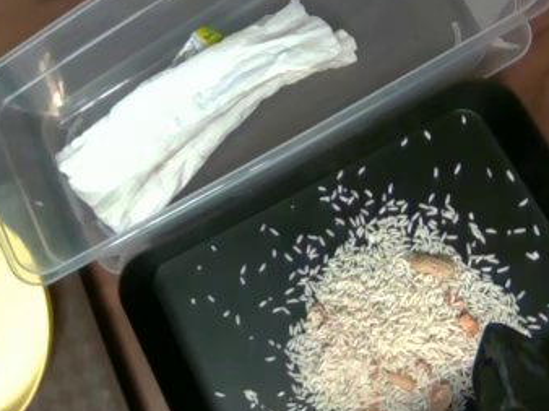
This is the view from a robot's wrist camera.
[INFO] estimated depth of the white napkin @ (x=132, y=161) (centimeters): 35.0
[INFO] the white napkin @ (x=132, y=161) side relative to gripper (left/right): left
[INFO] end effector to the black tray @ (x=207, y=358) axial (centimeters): 20.8
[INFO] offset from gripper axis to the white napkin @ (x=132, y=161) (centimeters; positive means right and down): (-5.2, 6.5)
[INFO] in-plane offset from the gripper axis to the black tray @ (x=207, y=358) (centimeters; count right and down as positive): (-0.2, 19.4)
